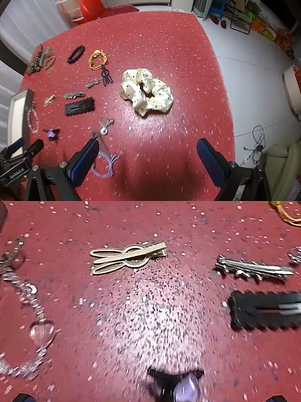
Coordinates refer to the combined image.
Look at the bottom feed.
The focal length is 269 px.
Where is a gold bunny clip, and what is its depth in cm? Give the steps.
Location: (127, 255)
Edges: (92, 262), (167, 254)
Apparent span = sqrt((167 - 92)^2 + (262 - 254)^2) = 75 px
Actual span ≈ 5.5 cm
Depth = focal length * actual span / apparent span = 269 * 5.5 / 75 = 19.7 cm
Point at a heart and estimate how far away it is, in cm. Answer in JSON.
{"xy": [7, 318], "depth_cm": 17.4}
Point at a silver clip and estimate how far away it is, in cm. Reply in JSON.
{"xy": [253, 270], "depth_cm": 19.2}
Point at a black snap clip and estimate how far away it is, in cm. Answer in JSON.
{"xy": [276, 309], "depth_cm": 18.4}
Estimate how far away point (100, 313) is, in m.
0.180
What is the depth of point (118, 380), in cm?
16.8
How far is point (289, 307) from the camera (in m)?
0.184
